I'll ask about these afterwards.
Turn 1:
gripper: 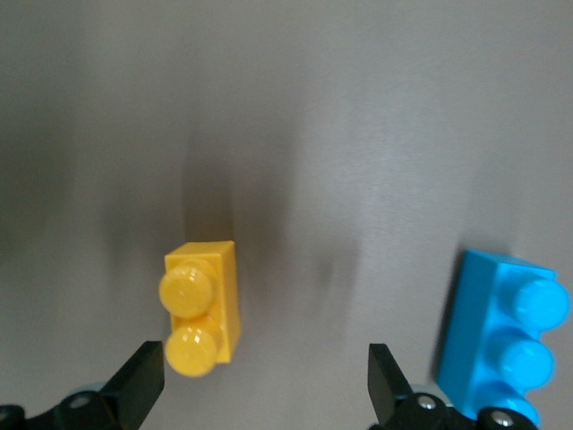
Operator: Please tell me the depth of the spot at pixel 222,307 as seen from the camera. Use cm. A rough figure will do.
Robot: 19 centimeters.
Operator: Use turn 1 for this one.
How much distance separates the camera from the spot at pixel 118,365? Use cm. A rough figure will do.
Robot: 23 centimeters.
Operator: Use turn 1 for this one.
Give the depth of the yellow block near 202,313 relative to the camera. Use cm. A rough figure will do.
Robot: 17 centimeters.
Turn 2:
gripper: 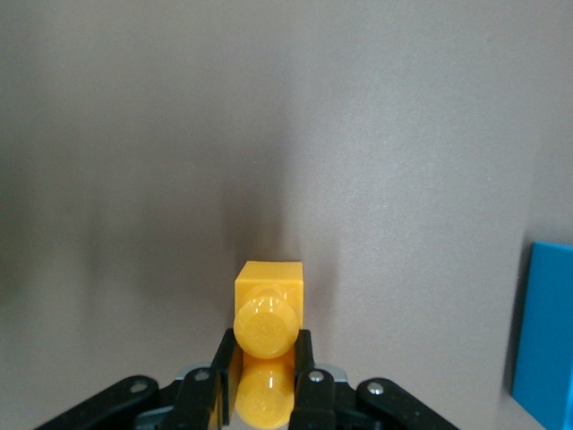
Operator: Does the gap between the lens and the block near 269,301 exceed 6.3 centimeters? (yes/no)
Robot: Yes.
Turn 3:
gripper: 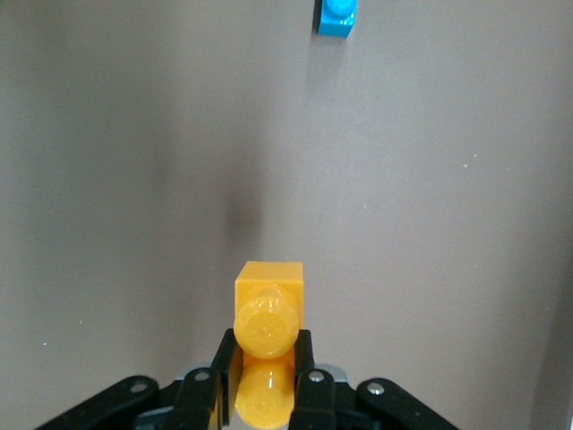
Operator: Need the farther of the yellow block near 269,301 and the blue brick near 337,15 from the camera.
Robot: The blue brick.
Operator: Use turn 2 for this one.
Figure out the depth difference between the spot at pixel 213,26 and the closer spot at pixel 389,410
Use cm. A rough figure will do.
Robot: 8 centimeters.
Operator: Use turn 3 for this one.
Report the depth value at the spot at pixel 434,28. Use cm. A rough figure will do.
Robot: 35 centimeters.
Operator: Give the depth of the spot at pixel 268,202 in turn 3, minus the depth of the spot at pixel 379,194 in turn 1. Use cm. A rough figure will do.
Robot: 17 centimeters.
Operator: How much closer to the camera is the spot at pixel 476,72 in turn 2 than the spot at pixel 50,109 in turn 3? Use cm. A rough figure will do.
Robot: 19 centimeters.
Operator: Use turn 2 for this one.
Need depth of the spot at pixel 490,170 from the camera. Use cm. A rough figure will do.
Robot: 19 centimeters.
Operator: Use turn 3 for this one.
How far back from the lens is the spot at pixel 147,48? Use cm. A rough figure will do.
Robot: 36 centimeters.
